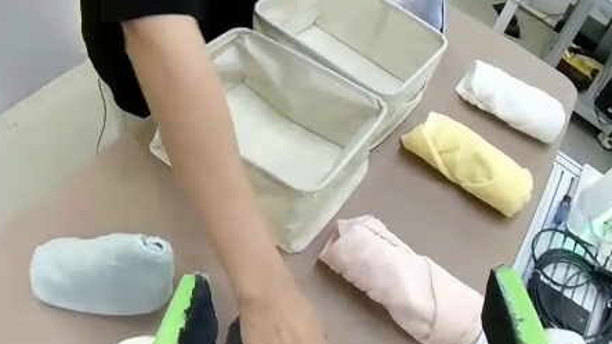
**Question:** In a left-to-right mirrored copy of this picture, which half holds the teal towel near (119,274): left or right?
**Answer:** right

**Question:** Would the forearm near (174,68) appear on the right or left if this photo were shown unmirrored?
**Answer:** left

